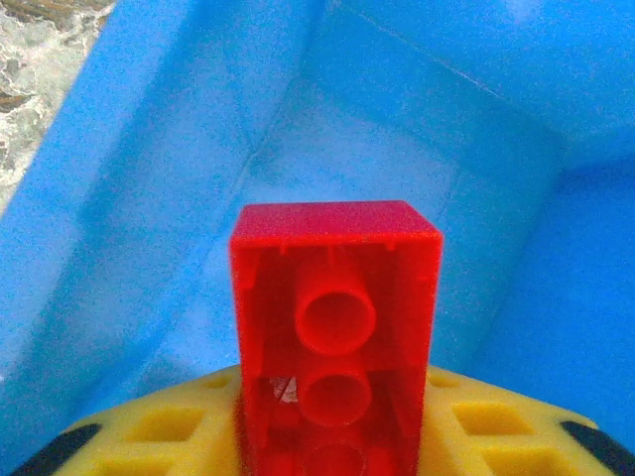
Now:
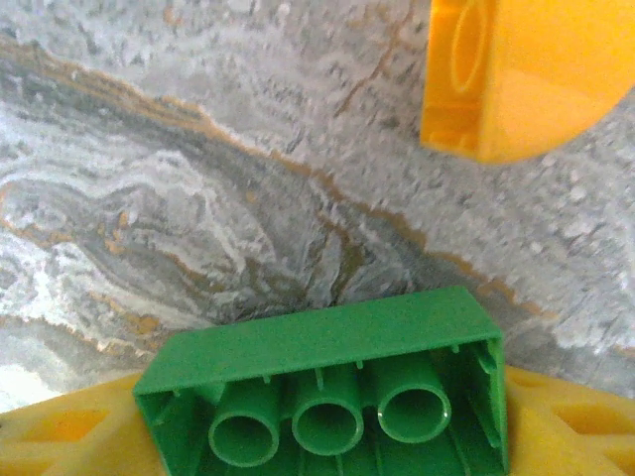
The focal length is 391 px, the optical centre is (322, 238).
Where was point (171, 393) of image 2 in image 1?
on the gripper
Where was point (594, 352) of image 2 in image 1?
out of view
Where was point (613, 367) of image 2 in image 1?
out of view
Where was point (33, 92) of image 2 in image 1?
out of view
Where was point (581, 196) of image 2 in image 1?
out of view
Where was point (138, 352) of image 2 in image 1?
out of view
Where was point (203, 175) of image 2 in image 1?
out of view
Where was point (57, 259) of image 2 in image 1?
out of view
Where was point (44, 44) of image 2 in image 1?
out of view
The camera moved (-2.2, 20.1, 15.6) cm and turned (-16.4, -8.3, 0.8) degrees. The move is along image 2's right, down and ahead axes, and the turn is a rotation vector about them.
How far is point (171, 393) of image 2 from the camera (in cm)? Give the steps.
In image 1: it moves with the camera, so can't triangulate
Estimated depth ≈ 8.3 cm
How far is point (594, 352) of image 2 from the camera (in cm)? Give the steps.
In image 1: out of view, so can't triangulate
Estimated depth ≈ 9.0 cm
